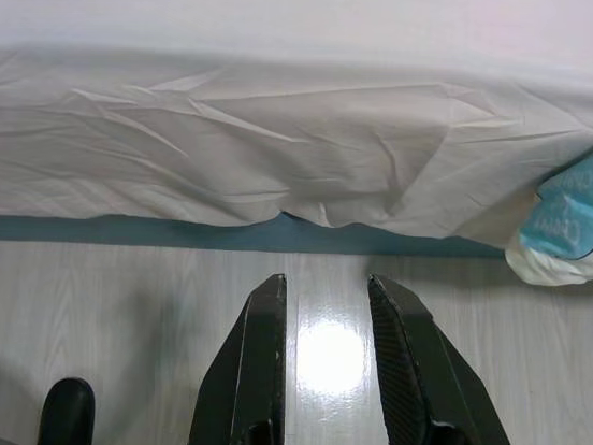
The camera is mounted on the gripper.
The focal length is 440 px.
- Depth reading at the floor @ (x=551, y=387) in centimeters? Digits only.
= 67.1
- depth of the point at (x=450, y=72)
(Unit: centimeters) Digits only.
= 28.2
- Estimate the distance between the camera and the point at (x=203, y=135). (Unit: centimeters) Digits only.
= 32.1
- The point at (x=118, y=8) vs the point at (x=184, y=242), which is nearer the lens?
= point at (x=118, y=8)
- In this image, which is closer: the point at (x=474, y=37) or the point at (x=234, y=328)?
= point at (x=234, y=328)
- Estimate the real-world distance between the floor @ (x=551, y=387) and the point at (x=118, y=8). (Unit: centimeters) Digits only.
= 75.3
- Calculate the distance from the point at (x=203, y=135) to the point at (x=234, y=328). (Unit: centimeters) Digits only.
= 25.5
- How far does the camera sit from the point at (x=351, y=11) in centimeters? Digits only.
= 28.6
